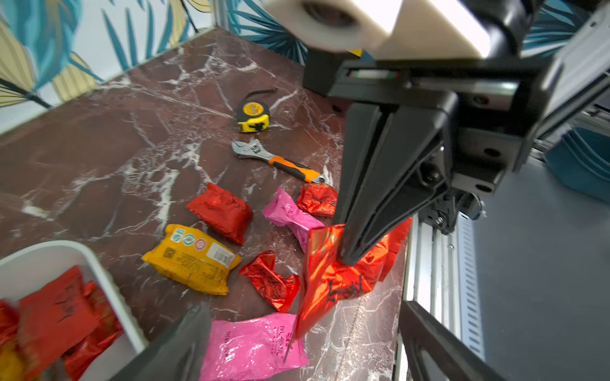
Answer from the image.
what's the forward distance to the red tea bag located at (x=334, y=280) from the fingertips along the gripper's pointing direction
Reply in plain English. In the pointing direction, the distance still to close between the jaws and the red tea bag located at (x=334, y=280) is 0.02 m.
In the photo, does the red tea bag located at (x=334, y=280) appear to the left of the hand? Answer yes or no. no
